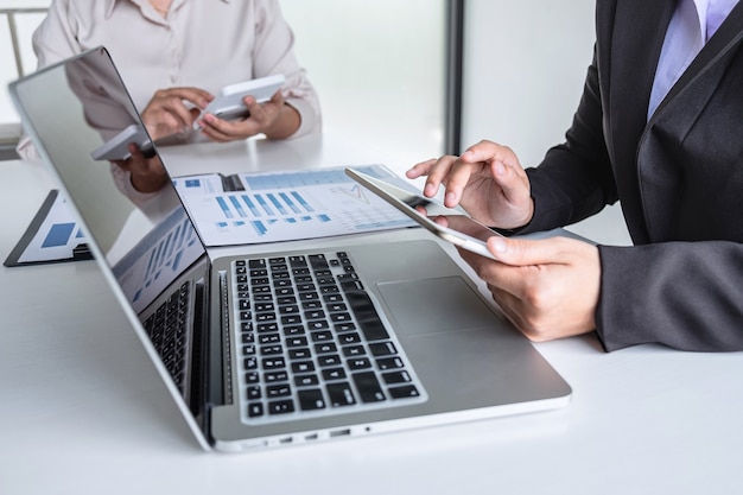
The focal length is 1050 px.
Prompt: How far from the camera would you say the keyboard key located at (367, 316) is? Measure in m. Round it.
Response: 0.65

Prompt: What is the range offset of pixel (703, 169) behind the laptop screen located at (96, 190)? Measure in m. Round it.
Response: 0.17

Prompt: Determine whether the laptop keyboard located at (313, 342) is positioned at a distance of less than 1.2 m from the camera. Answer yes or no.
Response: yes

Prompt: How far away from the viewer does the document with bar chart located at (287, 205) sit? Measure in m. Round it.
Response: 0.93

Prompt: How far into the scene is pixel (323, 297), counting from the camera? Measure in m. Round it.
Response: 0.68

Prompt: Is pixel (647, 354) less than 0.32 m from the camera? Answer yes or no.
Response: no

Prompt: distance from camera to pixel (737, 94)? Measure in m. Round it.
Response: 0.72

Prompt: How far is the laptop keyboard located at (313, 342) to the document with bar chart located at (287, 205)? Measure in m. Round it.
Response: 0.33

